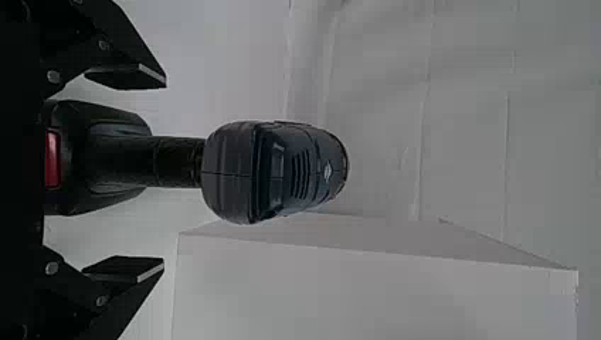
Compared with pixel x=451, y=325, is the drill at x=301, y=170 farther from the camera?
Answer: no
closer one? pixel x=418, y=323 / pixel x=166, y=177
Answer: pixel x=166, y=177
Can you measure the drill at x=301, y=170 to pixel x=255, y=128? Measure in cm.
Answer: 2.7 cm
Looking at this photo, would you say pixel x=336, y=34 is nearer to the camera than pixel x=305, y=148?
Answer: no
Need the farther of pixel x=255, y=128 and pixel x=533, y=74 from the camera.
Answer: pixel x=533, y=74
